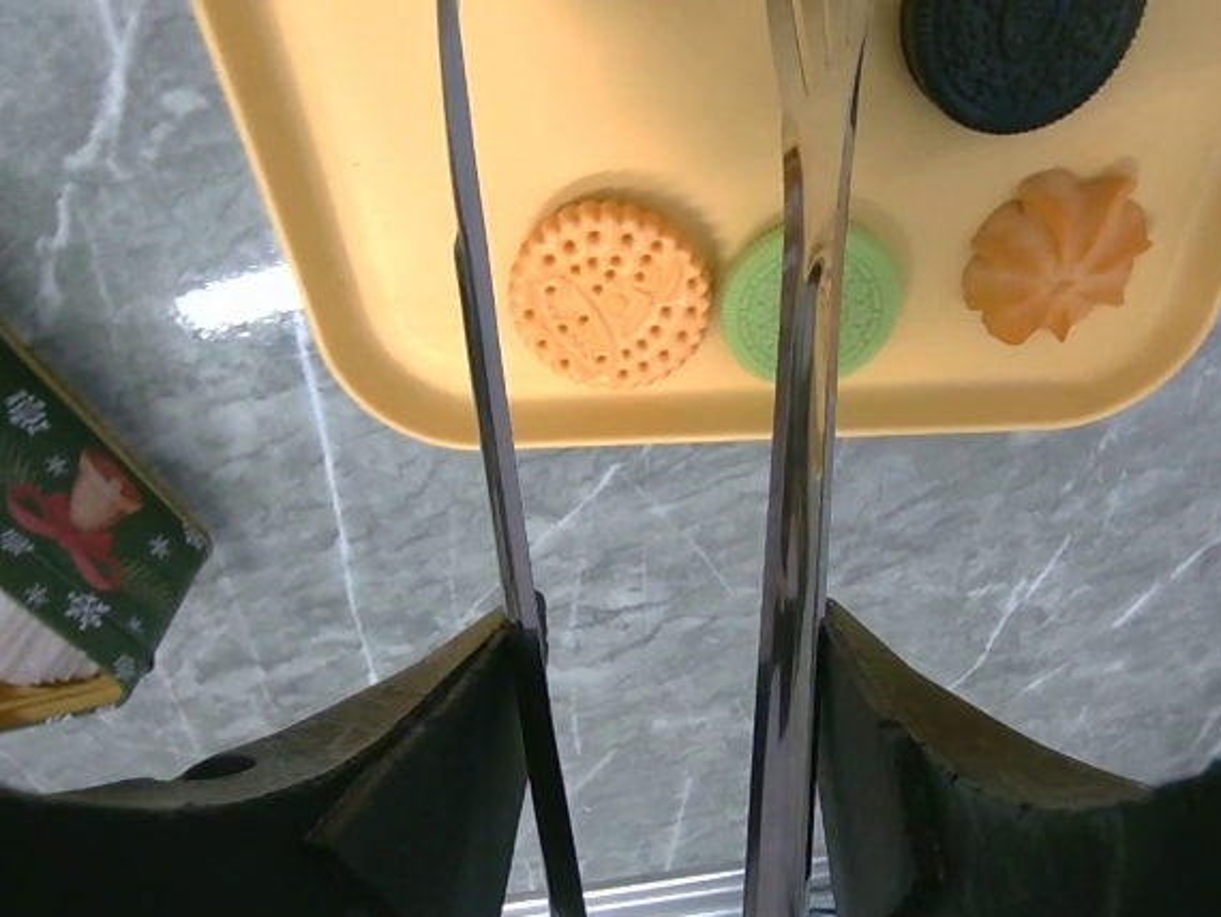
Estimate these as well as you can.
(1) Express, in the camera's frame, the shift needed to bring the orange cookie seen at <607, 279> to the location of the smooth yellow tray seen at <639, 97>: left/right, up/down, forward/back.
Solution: 0.9 cm to the right, then 3.5 cm up, then 1.6 cm back
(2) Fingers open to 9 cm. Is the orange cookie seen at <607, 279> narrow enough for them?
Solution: Yes
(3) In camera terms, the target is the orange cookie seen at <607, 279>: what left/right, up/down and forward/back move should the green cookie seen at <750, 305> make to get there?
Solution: 3.4 cm to the left, then 0.4 cm up, then 0.9 cm back
